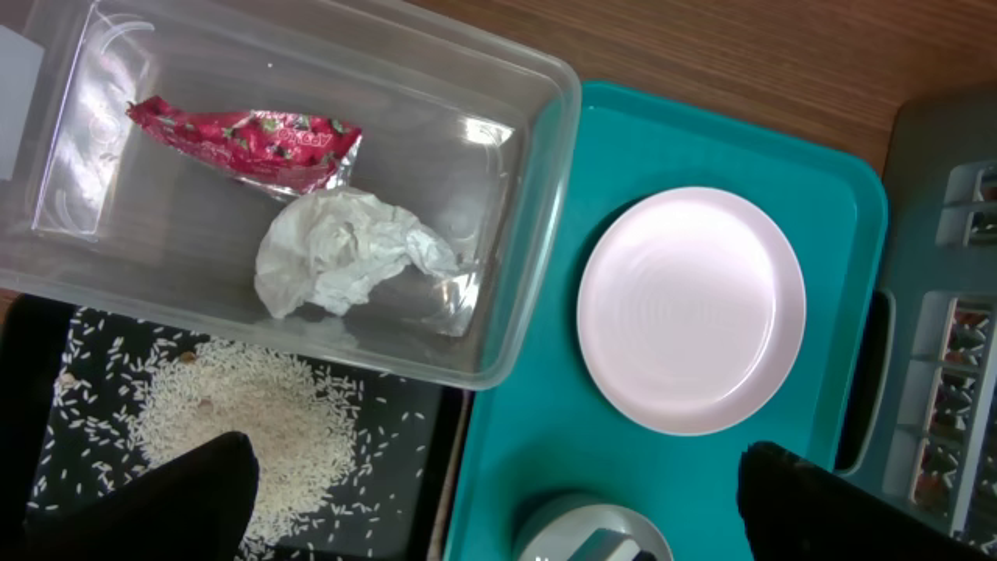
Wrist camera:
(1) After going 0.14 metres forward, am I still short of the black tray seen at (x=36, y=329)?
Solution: yes
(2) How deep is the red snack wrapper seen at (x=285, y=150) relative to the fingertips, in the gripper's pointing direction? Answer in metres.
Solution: About 0.259 metres, forward only.
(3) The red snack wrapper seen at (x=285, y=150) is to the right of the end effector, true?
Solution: no
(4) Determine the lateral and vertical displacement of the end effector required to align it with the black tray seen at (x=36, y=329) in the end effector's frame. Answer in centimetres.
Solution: Move the gripper 29.7 centimetres to the left and 9.6 centimetres down.
